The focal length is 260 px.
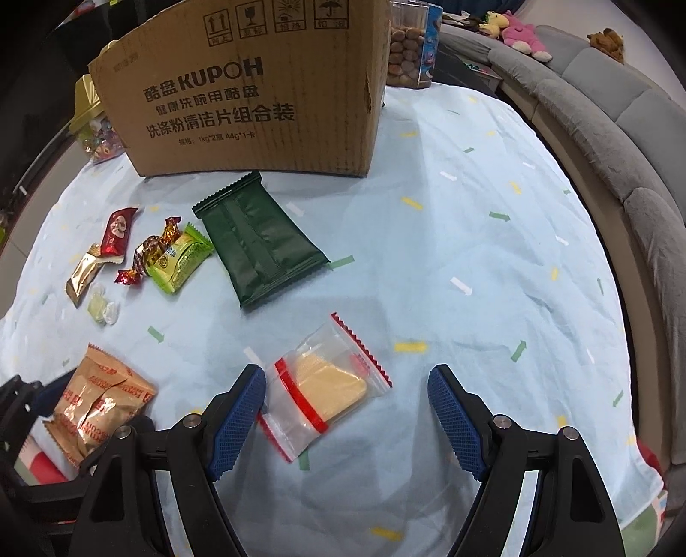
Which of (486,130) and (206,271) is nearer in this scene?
(206,271)

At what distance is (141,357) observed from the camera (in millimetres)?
119

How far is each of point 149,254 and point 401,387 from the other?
0.549ft

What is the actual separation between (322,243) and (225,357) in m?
0.08

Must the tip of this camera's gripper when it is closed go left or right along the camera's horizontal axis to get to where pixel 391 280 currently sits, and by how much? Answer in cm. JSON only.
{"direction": "right", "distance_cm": 2.3}

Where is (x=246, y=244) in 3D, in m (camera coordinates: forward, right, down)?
(0.141, -0.057, -0.029)

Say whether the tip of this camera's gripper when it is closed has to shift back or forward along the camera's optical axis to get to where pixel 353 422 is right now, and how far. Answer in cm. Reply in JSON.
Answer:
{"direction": "back", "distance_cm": 2.1}

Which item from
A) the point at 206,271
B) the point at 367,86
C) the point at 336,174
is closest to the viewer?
the point at 367,86

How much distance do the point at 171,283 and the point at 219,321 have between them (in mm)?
42

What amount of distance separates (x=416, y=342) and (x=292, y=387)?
0.06m

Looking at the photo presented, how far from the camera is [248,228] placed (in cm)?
14.5

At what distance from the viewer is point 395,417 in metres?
0.11

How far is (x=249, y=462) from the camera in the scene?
0.323 ft

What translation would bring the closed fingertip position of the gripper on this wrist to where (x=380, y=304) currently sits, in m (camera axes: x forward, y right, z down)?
(0.004, 0.016, -0.032)

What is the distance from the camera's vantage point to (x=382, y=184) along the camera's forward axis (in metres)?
0.17

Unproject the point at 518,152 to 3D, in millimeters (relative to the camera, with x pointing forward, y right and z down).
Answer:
(205, 181, -150)

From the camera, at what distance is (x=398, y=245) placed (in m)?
0.15

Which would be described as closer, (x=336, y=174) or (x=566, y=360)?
(x=566, y=360)

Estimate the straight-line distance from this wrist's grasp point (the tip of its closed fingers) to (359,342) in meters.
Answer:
0.02

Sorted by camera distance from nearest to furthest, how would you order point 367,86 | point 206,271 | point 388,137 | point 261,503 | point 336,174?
point 261,503, point 367,86, point 206,271, point 336,174, point 388,137

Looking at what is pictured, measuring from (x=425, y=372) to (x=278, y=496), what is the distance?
91 mm

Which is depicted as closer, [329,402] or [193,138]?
[329,402]

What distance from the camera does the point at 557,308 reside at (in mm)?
129

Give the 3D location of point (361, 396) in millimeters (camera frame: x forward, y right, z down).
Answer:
(109, 6, 44)

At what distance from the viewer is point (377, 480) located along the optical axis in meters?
0.10

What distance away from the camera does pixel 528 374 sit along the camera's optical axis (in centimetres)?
11.4

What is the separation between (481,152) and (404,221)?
0.438 ft
